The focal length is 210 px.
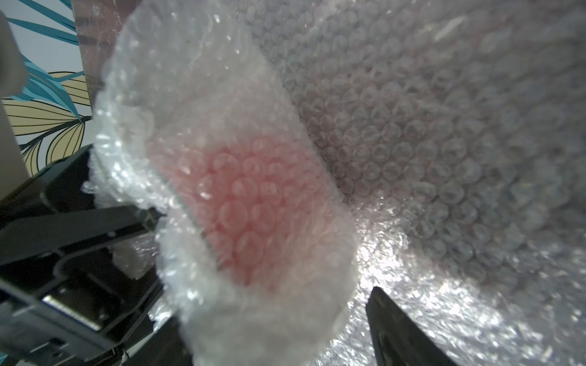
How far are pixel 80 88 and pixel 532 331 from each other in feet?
2.466

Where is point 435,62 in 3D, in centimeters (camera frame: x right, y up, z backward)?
(6.8, 5.1, -9.5)

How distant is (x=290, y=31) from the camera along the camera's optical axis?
13.5 centimetres

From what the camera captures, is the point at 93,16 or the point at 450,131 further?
the point at 93,16

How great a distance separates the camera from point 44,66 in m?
0.429

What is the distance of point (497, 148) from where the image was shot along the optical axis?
8.8 cm

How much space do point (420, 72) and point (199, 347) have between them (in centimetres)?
13.8

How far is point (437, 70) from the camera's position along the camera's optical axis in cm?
9.5

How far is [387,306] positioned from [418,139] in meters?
0.075

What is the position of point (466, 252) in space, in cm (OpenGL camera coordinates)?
(8.8, -3.3, -10.1)

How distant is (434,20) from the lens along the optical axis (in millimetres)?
93

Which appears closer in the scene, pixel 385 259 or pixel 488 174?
pixel 488 174

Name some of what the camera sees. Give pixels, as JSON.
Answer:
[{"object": "red mug", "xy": [251, 216]}]

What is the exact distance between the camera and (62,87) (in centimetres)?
45.4

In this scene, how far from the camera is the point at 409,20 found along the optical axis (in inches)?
3.84

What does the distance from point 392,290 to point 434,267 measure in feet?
0.095

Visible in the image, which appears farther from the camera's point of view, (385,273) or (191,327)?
(385,273)

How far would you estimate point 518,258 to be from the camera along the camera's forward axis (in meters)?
0.090
